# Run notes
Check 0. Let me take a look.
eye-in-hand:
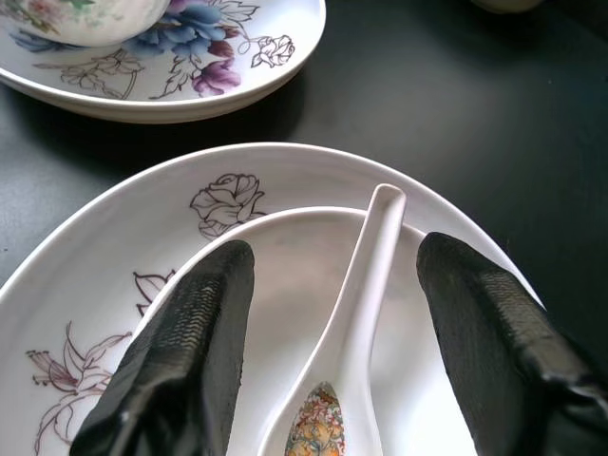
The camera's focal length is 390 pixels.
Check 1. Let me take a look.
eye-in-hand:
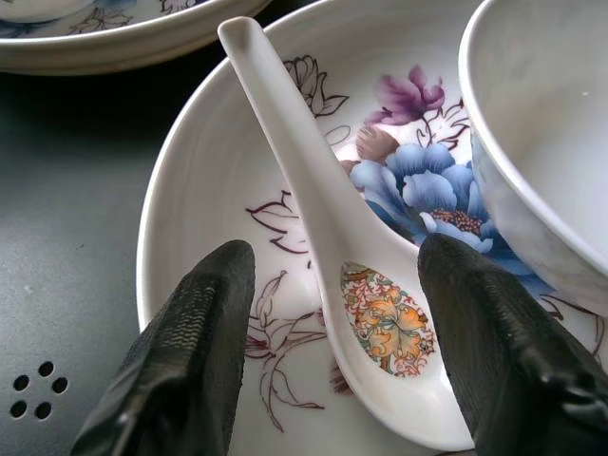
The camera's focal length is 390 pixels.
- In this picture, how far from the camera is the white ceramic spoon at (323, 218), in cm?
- 12.8 cm
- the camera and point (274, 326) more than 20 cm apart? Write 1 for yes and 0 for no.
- 0
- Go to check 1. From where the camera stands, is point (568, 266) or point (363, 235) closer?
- point (568, 266)
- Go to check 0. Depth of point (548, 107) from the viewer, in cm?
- 30.9 cm
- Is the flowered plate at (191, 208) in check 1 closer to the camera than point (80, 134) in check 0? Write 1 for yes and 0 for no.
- 1
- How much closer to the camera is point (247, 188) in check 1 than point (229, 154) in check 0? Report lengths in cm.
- 3.6 cm
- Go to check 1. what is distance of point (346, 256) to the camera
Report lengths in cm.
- 12.9 cm
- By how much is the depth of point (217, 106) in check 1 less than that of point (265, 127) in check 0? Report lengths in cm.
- 10.2 cm
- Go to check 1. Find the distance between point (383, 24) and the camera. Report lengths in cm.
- 14.9 cm
